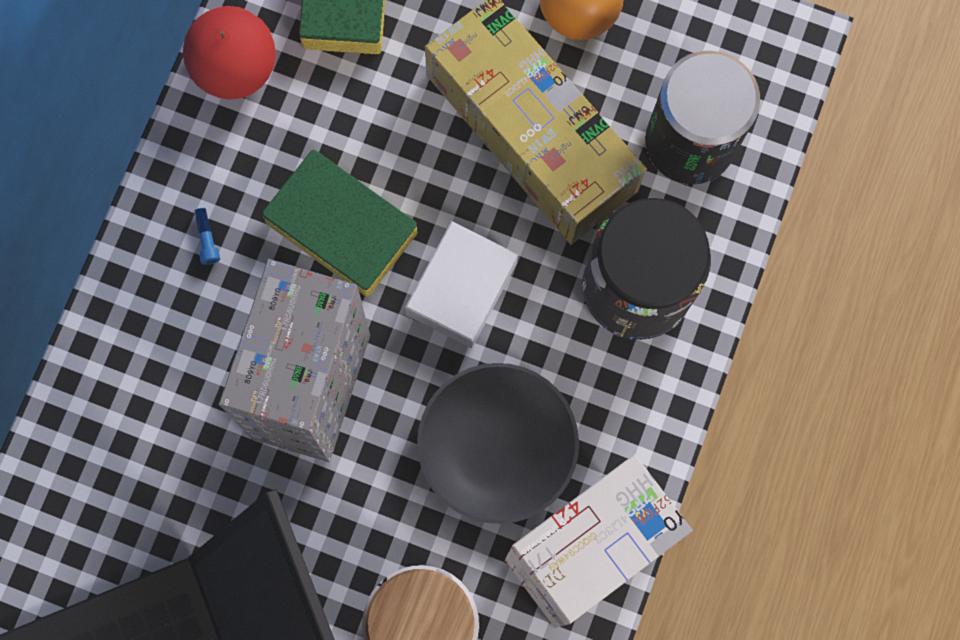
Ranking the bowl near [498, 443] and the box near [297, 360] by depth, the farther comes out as the bowl.
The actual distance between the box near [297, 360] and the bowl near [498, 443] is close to 22 cm.
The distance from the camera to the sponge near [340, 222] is 125 cm.
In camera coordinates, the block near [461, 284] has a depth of 124 cm.
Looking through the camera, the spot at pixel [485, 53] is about 124 cm away.
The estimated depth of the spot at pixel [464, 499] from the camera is 122 cm.
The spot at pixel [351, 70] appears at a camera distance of 130 cm.
